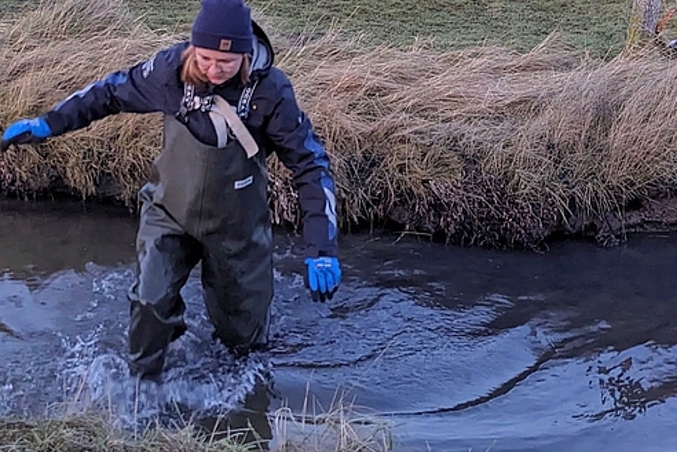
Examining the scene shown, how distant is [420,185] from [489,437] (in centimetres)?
212

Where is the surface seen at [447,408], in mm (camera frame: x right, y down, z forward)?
(484, 808, 4735)

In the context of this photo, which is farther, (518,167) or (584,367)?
(518,167)

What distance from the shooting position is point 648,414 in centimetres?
471

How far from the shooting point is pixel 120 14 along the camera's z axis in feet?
26.0

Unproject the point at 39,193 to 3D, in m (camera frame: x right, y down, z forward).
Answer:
(-1.85, -0.20, 6.51)

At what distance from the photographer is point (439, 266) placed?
19.8ft

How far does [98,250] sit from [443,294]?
1.98 meters

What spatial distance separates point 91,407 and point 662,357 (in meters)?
2.79

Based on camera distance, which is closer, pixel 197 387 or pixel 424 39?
pixel 197 387

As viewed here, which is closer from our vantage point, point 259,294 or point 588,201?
point 259,294

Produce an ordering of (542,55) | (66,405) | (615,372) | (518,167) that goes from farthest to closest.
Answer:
1. (542,55)
2. (518,167)
3. (615,372)
4. (66,405)

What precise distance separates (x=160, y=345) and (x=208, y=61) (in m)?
1.34

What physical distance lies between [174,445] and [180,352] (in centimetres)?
150

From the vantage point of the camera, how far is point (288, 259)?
6.03 meters

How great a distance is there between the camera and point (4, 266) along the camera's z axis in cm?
588

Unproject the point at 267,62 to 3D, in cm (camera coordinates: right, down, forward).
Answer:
(-27, -63, 410)

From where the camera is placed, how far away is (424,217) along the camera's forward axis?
630 cm

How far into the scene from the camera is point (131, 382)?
4670 mm

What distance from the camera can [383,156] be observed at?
20.9 feet

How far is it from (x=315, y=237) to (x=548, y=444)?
1.31 metres

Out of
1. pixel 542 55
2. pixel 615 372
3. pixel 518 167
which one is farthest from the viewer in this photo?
pixel 542 55

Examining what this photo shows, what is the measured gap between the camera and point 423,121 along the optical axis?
646 centimetres
